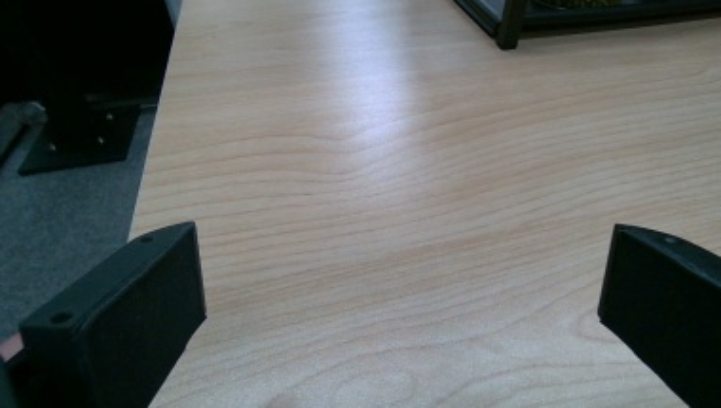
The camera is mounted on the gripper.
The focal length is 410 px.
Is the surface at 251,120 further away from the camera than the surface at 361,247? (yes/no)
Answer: yes
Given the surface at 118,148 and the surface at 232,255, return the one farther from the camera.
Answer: surface at 118,148
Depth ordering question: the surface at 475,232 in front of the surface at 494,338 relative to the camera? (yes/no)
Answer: no
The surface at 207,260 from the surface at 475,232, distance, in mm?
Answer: 102
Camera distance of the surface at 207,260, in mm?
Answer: 153
